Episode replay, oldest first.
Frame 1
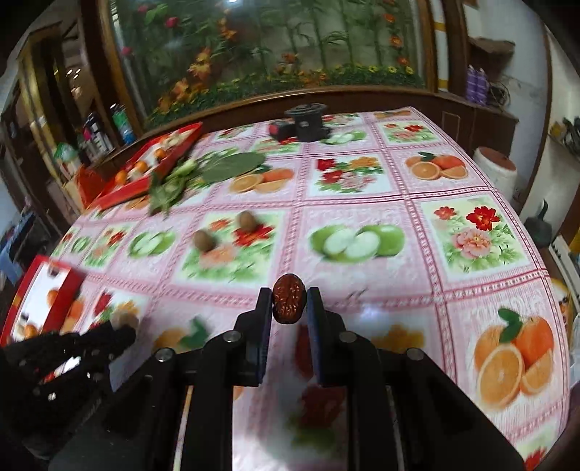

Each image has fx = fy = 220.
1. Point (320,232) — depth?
20.9 cm
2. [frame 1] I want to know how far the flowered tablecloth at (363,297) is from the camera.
15.3 cm
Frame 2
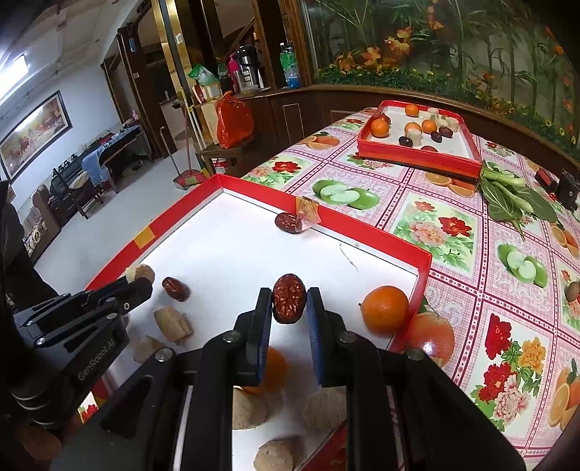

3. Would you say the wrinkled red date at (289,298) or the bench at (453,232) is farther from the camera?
the bench
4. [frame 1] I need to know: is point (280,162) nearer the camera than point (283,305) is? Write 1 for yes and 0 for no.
0
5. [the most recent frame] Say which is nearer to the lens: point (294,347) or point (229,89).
point (294,347)
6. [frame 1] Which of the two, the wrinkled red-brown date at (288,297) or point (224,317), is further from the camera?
point (224,317)
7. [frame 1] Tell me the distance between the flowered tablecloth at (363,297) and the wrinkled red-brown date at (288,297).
7.1 cm
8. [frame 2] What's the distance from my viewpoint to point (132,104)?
292.6 cm
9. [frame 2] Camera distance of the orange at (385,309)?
12.4 cm
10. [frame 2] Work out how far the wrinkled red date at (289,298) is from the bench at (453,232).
19.6 cm
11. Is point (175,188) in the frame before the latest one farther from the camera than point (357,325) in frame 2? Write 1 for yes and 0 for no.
1
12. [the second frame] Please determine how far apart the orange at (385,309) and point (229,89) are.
174.6 cm
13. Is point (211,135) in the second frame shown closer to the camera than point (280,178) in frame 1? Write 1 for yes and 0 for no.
0
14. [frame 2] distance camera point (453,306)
14.0 cm
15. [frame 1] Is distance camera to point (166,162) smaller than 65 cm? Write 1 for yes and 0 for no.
1
